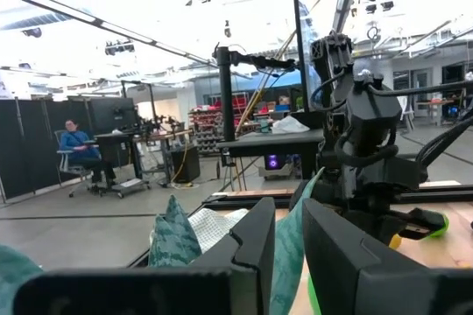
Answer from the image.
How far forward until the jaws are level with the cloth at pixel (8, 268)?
1.7 cm.
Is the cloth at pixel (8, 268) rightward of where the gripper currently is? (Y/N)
N.
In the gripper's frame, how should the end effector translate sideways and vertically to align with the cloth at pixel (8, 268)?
Left by 13.8 cm, then down by 4.4 cm.
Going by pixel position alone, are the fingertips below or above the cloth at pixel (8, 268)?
Above.
